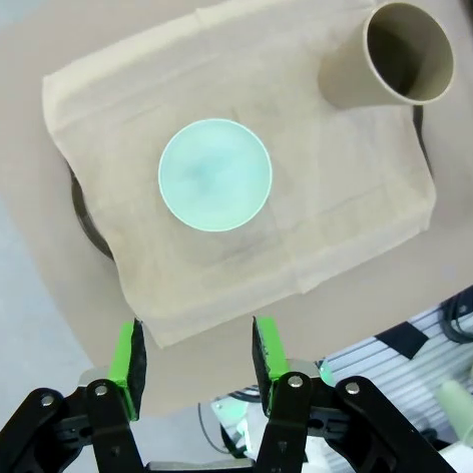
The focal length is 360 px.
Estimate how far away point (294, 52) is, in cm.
37.5
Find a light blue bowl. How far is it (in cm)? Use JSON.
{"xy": [214, 169], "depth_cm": 37.3}
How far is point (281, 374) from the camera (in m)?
0.11
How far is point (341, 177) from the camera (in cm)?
41.1
